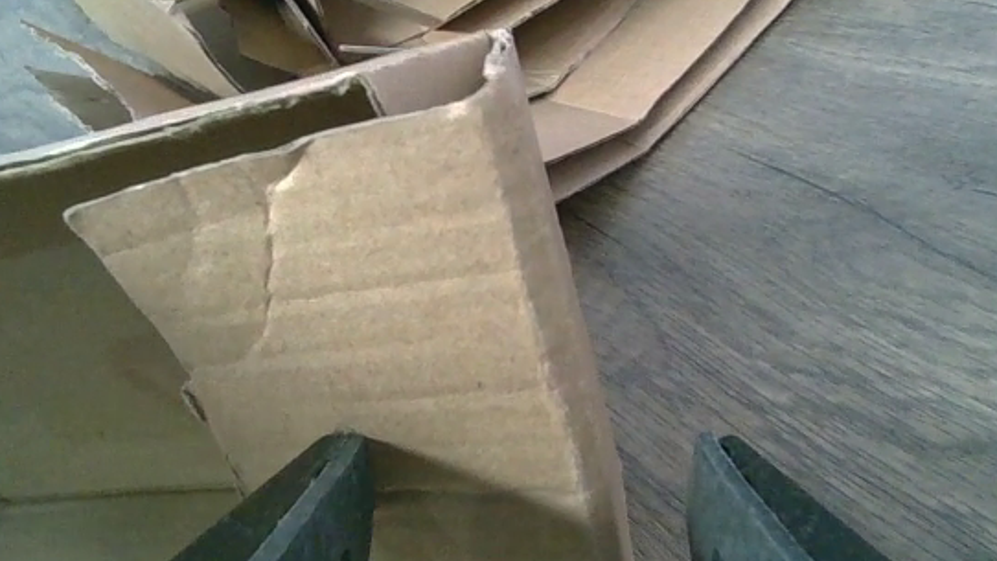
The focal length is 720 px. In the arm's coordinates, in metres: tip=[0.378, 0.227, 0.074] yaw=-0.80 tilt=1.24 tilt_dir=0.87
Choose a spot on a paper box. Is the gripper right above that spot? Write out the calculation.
Paper box: at (183, 293)
Going straight down, the gripper lands at: (529, 478)
Gap right in the picture ≈ -0.038 m
Gap up in the picture ≈ 0.014 m
Picture right, in the arm's axes = (cos(yaw), sin(yaw)) = (cos(-0.80), sin(-0.80)) = (0.697, -0.717)
Picture up, in the arm's axes = (-sin(yaw), cos(yaw)) = (0.717, 0.697)
Move = gap right × picture right + gap up × picture up = -0.038 × (0.697, -0.717) + 0.014 × (0.717, 0.697) = (-0.016, 0.037) m
Goal = tip + move = (0.378, 0.227) + (-0.016, 0.037) = (0.362, 0.264) m
Length of the move = √((-0.016)² + 0.037²) = 0.040 m
Lined up (within 0.02 m)? 0.040 ≥ 0.02, so no
